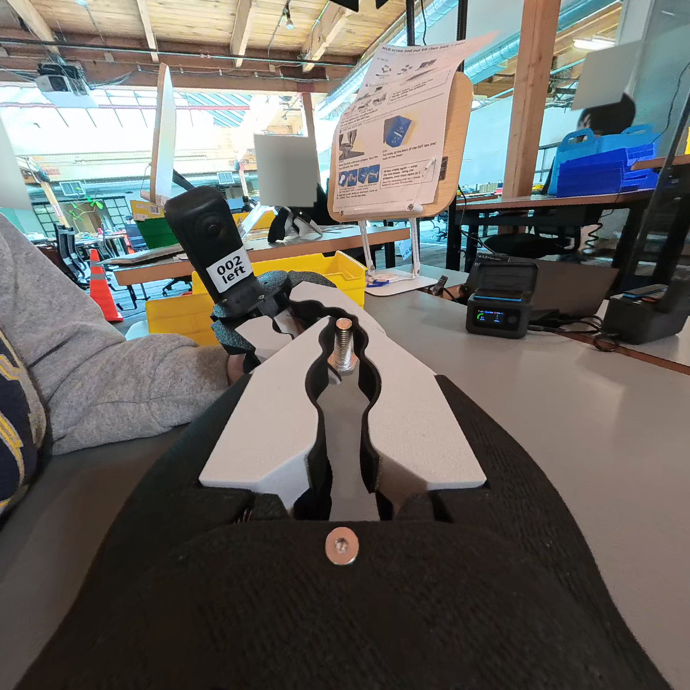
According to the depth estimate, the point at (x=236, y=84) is 496 cm from the camera.
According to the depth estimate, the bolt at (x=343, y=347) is 15 cm from the camera.
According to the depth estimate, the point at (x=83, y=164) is 491 cm from the camera.
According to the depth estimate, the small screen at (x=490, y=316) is 39 cm from the camera.
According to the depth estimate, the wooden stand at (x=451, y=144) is 53 cm from the camera.
